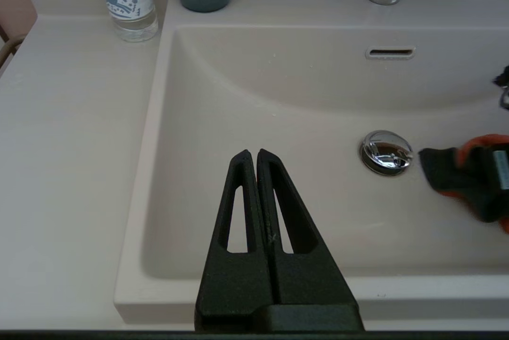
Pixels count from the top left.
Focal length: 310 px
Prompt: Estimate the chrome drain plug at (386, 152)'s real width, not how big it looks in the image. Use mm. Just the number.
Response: 71

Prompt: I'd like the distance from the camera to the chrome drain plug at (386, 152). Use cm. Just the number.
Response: 43.5

